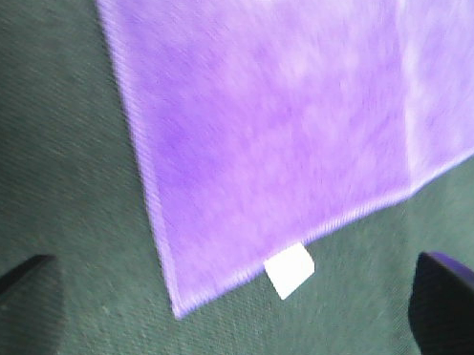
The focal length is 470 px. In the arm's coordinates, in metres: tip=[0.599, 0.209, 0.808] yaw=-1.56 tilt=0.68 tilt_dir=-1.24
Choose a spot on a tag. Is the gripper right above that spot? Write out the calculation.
Tag: at (290, 266)
Where the gripper would land: (112, 219)
Gap right in the picture ≈ 0.099 m
Gap up in the picture ≈ -0.043 m
Picture right, in the arm's axes = (cos(yaw), sin(yaw)) = (cos(-1.56), sin(-1.56)) = (0.011, -1.000)
Picture up, in the arm's axes = (-sin(yaw), cos(yaw)) = (1.000, 0.011)
Move = gap right × picture right + gap up × picture up = 0.099 × (0.011, -1.000) + (-0.043) × (1.000, 0.011) = (-0.042, -0.099) m
New position = tip + move = (0.599, 0.209) + (-0.042, -0.099) = (0.557, 0.110) m
Distance to move = √((-0.042)² + (-0.099)²) = 0.108 m
Lined up (within 0.02 m)? 0.108 ≥ 0.02, so no
